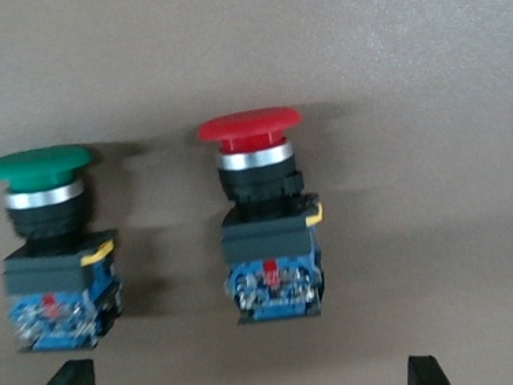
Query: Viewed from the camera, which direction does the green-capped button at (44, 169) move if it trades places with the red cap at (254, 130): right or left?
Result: right
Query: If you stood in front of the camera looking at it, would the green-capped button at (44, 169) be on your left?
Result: no
